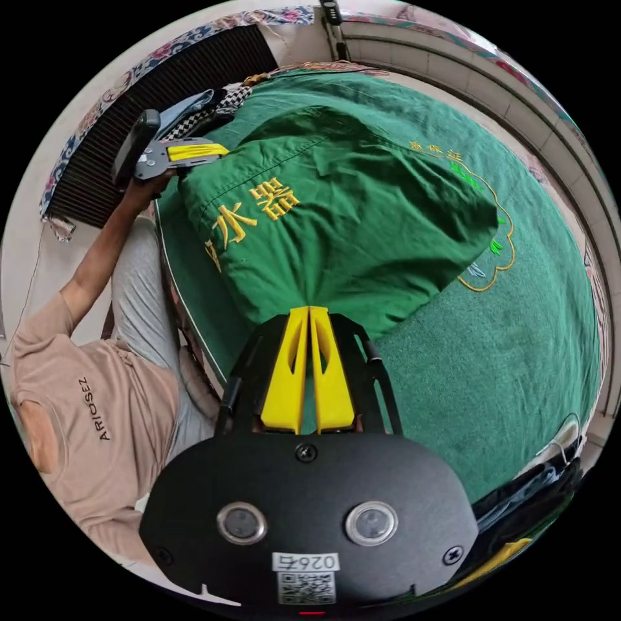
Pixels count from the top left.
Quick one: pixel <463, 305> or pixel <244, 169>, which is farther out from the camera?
pixel <244, 169>
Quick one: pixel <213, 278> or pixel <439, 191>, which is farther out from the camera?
pixel <213, 278>
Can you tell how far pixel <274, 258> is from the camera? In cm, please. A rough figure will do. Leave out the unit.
26
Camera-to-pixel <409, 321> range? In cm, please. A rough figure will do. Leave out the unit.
26
